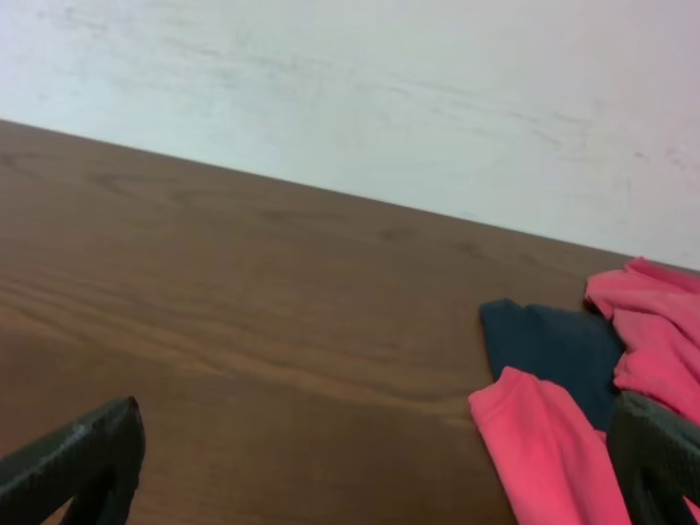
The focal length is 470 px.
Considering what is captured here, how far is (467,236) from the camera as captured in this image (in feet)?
1.86

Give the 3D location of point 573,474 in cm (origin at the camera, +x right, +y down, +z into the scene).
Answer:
(12.8, 12.1, 26.2)

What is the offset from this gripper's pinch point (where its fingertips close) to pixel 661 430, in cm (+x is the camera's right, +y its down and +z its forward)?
(4.8, -0.6, -1.9)

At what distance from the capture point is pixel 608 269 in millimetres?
560

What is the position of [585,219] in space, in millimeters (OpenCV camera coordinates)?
(300, -55, 587)

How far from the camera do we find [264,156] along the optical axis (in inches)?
23.90

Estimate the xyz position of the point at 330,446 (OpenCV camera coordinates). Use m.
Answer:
(-0.011, 0.112, 0.289)

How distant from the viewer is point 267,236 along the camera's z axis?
19.20 inches

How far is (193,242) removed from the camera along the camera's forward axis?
0.46 m

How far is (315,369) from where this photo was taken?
34.2cm

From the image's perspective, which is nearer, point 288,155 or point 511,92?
point 511,92

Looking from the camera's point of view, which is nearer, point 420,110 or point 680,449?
point 680,449

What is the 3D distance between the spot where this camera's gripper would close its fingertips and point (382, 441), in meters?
0.22

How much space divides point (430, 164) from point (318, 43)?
0.19 meters

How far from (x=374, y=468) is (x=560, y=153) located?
0.44 meters

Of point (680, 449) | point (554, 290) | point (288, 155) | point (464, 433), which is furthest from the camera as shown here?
point (288, 155)

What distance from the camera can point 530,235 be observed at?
0.60 meters

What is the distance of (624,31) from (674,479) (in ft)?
1.81

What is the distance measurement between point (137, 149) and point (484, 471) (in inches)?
22.07

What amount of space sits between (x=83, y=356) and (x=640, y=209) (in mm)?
608

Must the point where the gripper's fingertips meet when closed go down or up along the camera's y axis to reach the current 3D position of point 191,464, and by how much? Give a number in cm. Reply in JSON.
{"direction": "down", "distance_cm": 7.7}

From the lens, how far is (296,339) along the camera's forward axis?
1.199 feet

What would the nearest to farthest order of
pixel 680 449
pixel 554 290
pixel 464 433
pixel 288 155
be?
pixel 680 449, pixel 464 433, pixel 554 290, pixel 288 155

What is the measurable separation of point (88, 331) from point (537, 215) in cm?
50.6

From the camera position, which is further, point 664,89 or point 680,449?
point 664,89

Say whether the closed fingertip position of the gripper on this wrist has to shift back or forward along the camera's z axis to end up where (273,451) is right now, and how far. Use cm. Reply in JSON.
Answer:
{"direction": "forward", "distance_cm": 18.5}

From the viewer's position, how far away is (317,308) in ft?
1.32
